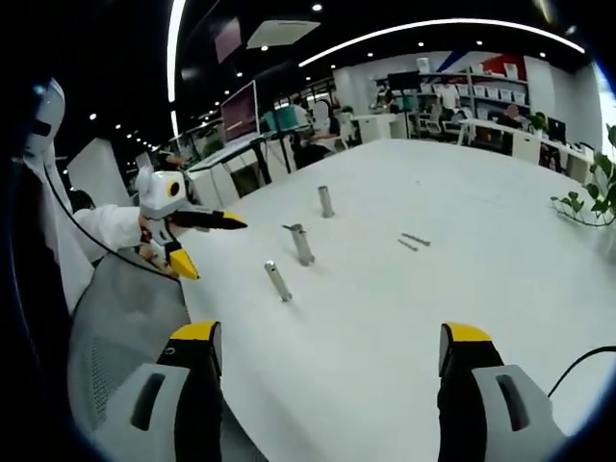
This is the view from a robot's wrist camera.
how far is point (316, 231) from point (291, 116) in real life
I need it in millimetres. Tell me briefly.
Answer:
That's roughly 1802 millimeters.
Depth reading at point (327, 250)? I need it in millimetres. Tell me briefly.
Answer:
Roughly 332 millimeters.
Give me the depth of point (291, 116). I need it in millimetres. Tell me briefly.
Answer:
Roughly 1741 millimeters from the viewpoint.
Identify the one closer to the camera: point (232, 216) or point (422, 186). Tell me briefly.
Answer:
The nearer one is point (232, 216).
